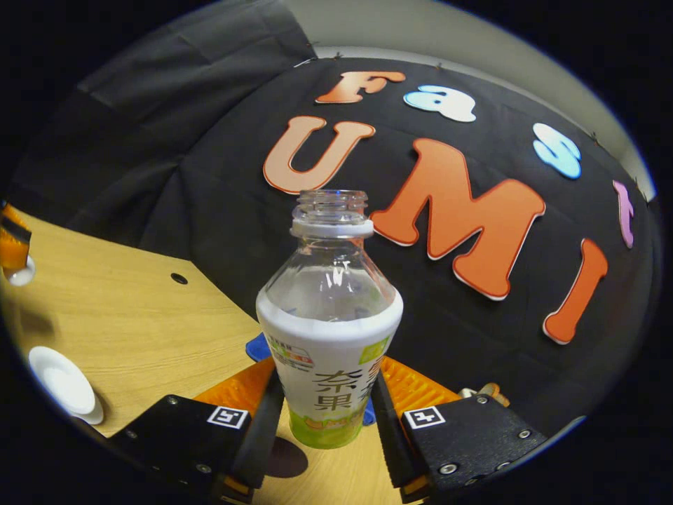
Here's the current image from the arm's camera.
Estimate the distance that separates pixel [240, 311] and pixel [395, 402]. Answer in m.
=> 0.530
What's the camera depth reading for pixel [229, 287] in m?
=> 0.570
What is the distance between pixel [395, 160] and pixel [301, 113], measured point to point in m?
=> 0.361
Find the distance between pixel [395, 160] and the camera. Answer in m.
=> 0.464
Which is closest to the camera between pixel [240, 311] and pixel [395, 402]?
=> pixel [395, 402]
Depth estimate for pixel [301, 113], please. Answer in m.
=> 0.571
